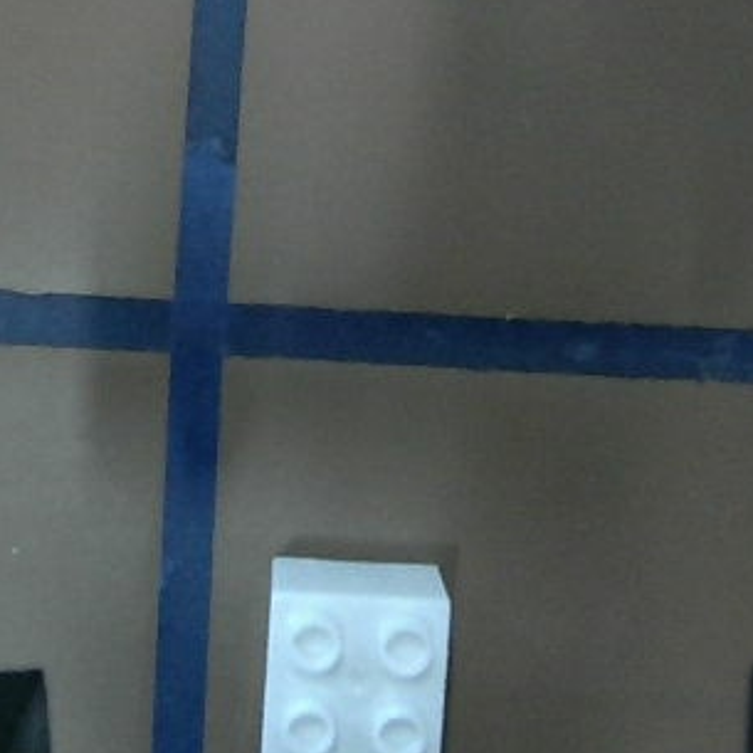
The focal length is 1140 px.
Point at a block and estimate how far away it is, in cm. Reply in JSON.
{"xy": [361, 633], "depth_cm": 18.3}
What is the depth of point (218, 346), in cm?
19.4
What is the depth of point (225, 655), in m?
0.197
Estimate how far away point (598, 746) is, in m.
0.198
